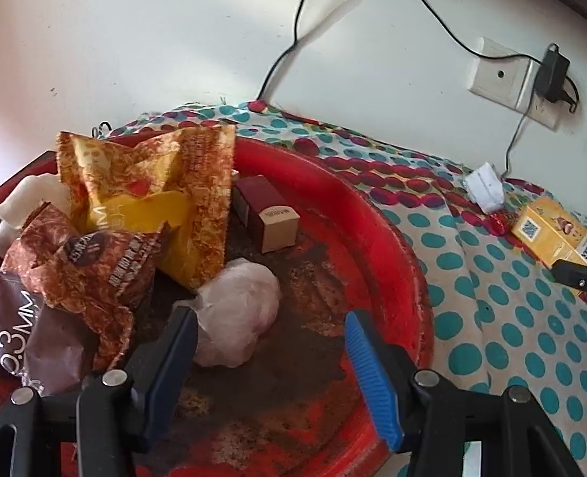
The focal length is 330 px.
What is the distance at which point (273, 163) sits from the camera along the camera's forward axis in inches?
11.90

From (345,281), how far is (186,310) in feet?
0.496

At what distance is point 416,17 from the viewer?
347 millimetres

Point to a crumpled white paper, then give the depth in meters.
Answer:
(484, 186), 0.342 meters

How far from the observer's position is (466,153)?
45.2 cm

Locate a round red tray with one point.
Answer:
(390, 229)

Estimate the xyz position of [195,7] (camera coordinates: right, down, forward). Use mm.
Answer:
(-138, -335, 381)

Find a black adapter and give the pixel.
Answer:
(554, 73)

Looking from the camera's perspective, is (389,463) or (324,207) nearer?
(389,463)

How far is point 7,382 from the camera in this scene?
0.120 meters

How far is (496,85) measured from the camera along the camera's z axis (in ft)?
1.219

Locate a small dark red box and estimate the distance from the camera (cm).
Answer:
(268, 219), 23.1 cm

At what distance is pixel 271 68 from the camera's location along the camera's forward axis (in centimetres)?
42.6

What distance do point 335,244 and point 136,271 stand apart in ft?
0.559

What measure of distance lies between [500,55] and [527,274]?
0.973 ft

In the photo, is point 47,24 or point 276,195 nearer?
point 276,195

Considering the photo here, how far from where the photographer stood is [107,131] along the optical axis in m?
0.503

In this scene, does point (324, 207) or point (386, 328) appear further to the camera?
point (324, 207)

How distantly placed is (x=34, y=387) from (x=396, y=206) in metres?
0.331

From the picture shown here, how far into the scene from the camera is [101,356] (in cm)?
11.0

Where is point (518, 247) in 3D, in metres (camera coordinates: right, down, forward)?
(0.261, 0.014, 0.320)
